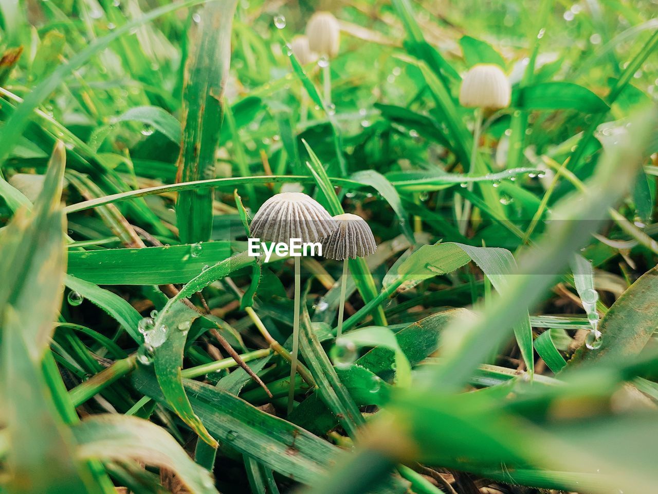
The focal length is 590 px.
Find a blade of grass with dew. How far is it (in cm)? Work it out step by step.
Location: (335, 211)
Endpoints: (302, 140), (383, 325)
Apparent span = sqrt((383 - 302)^2 + (325 - 140)^2) = 202 px
True span ≈ 4.3 cm
Distance from the camera = focal length * true span / apparent span = 590 * 4.3 / 202 = 12.6 cm
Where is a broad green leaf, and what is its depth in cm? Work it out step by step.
Location: (146, 263)
Endpoints: (68, 270), (229, 256)
Apparent span = sqrt((229 - 68)^2 + (270 - 256)^2) = 162 px
True span ≈ 3.1 cm
Distance from the camera = focal length * true span / apparent span = 590 * 3.1 / 162 = 11.3 cm
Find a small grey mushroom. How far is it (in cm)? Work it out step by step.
Location: (283, 230)
Endpoints: (289, 413), (291, 192)
Apparent span = sqrt((291 - 289)^2 + (413 - 192)^2) = 221 px
True span ≈ 3.8 cm
Distance from the camera = focal length * true span / apparent span = 590 * 3.8 / 221 = 10.1 cm
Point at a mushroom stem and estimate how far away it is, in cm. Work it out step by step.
Location: (295, 334)
Endpoints: (289, 413), (298, 256)
Apparent span = sqrt((298 - 289)^2 + (413 - 256)^2) = 157 px
True span ≈ 2.8 cm
Distance from the camera = focal length * true span / apparent span = 590 * 2.8 / 157 = 10.5 cm
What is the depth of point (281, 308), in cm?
12.9
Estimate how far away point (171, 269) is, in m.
0.113
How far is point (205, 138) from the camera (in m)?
0.127
